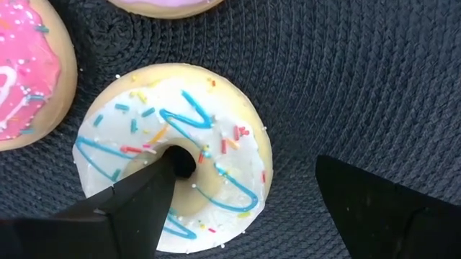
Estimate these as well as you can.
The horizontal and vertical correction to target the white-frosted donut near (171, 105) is 2.9 centimetres to the left and 3.6 centimetres up.
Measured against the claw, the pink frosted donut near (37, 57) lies left.
